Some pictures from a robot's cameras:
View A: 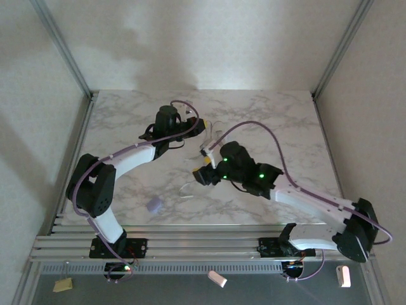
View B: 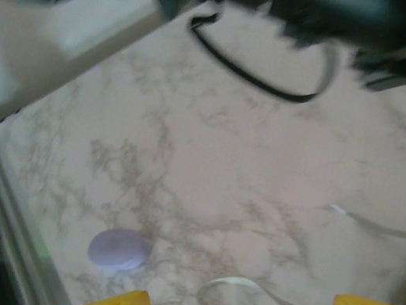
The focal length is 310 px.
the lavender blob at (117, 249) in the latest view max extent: 6 cm
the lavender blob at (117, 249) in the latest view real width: 4 cm
